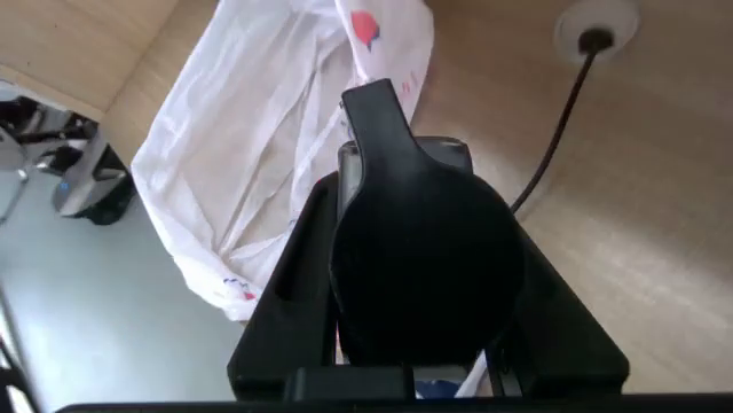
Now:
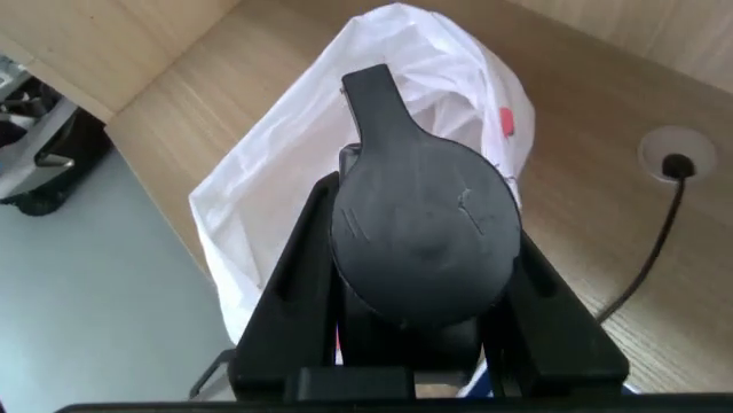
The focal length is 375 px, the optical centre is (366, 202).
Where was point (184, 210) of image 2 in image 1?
hidden
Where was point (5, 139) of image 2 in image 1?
[67, 162]
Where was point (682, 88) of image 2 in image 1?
out of view
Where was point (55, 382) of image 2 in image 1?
[143, 362]
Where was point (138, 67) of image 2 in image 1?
[111, 65]
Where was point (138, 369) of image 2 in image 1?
[204, 345]
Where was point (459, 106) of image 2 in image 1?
hidden
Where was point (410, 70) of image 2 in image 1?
[316, 4]
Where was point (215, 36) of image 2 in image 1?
[173, 21]
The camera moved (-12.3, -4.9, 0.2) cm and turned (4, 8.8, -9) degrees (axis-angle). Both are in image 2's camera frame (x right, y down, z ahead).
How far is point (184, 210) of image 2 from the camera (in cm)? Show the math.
Match in image 1: hidden, so can't triangulate
Depth: about 43.8 cm
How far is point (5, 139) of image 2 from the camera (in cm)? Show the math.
Match in image 1: (67, 162)
Lens distortion: small
With the camera's turn undone = (67, 162) rotated by (-4, -8.8, 9) degrees = (-27, 127)
Parallax in x = -27 - 5 = -32 px
Pixels from centre = -27 - 366 = -393 px
Depth = (focal length * move right - pixels from centre * move ahead) / parallax = (375 * (-12.3) - (-393) * 0.2) / (-32) = (-4612.5 - (-78.6)) / (-32) = -4533.9 / (-32) = 141.7 cm
